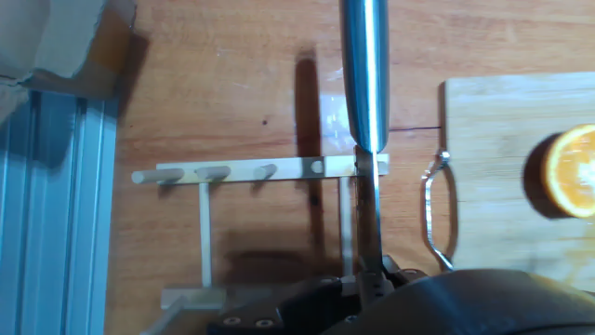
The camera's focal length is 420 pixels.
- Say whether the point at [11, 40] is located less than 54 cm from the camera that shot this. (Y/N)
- Y.
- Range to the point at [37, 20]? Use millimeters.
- 292 mm.
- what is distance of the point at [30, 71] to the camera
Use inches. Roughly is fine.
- 11 in.
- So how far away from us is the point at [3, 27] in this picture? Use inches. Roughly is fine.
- 12 in.
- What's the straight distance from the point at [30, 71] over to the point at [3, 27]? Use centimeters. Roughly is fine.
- 4 cm.
